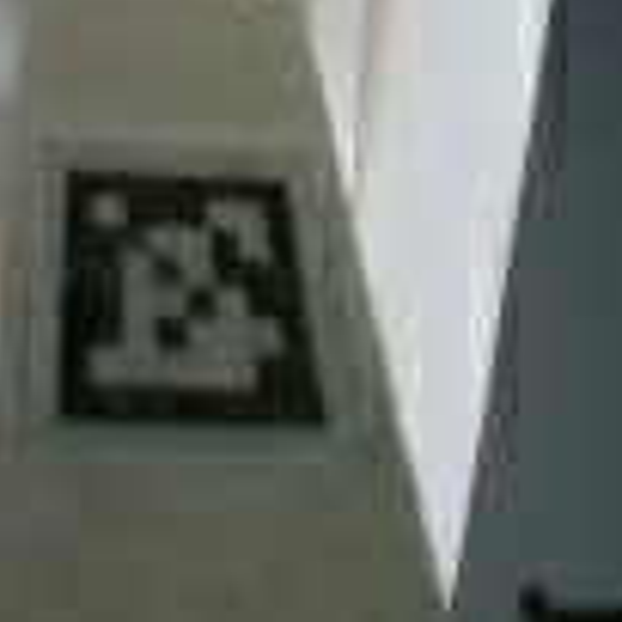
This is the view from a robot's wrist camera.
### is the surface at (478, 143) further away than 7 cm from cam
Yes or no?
yes

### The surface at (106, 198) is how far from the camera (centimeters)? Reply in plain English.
In camera coordinates, the surface at (106, 198) has a depth of 8.5 cm.

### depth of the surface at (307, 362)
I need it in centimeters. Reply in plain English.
From the viewpoint of this photo, the surface at (307, 362) is 7.7 cm away.

